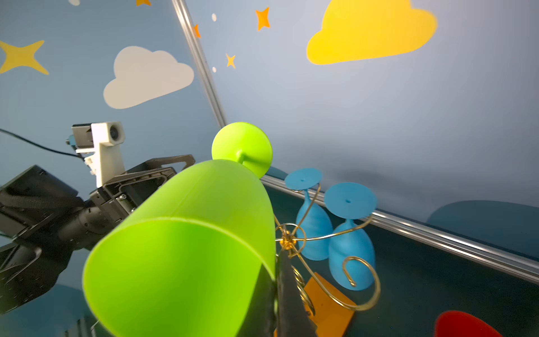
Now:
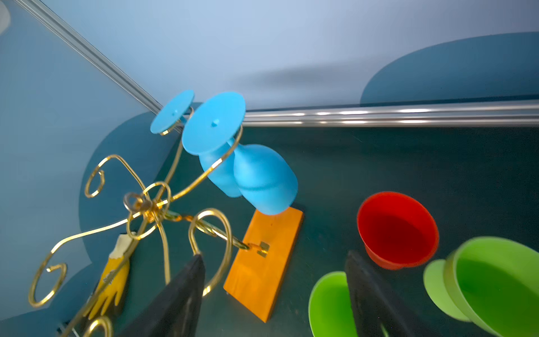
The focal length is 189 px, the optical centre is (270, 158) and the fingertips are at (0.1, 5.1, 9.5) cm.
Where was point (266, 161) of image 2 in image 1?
[363, 242]
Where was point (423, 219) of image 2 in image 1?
out of view
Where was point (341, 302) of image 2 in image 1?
out of view
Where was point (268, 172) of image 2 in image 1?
[363, 252]
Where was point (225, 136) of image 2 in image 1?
[358, 215]
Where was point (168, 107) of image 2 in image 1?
[299, 174]
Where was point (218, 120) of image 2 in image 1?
[352, 200]
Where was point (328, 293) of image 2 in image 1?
out of view
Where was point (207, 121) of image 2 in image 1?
[341, 197]
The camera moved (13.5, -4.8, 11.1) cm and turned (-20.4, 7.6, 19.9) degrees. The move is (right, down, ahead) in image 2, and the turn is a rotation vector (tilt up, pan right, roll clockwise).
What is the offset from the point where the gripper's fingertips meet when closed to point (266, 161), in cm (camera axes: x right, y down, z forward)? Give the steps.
In image 1: (363, 242)
Lens distortion: small
Corrected for the turn = (363, 242) rotated by (20.4, -7.6, -19.9) degrees = (339, 141)
Shift in x = 339 - 266 = 73 px
Pixels from centre = 339 - 270 = 69 px
Depth = (focal length * move right - pixels from centre * move ahead) / shift = (189 * 13.5 - 69 * 11.1) / 73 = (2551.5 - 765.9) / 73 = 1785.6 / 73 = 24.5 cm
Right of the camera = (x - centre x) * depth / focal length = (266 - 270) * 24.5 / 189 = -0.5 cm
Down from the camera = (y - centre y) * depth / focal length = (161 - 158) * 24.5 / 189 = 0.4 cm
From the fingertips = (right, down, depth) - fingertips = (-0.5, 0.4, 24.5) - (0.1, 5.1, 9.5) = (-0.6, -4.7, 15.0) cm
Is that point where the fingertips would close? no
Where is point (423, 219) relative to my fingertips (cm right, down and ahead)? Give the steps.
In image 1: out of view, so can't triangulate
Estimated depth ≈ 24.6 cm
Right of the camera ≈ 20.0 cm
Down from the camera ≈ 7.5 cm
From the fingertips = (right, down, depth) - fingertips = (20.0, 7.5, 24.6) - (0.1, 5.1, 9.5) = (19.9, 2.4, 15.1) cm
Is that point where the fingertips would close? no
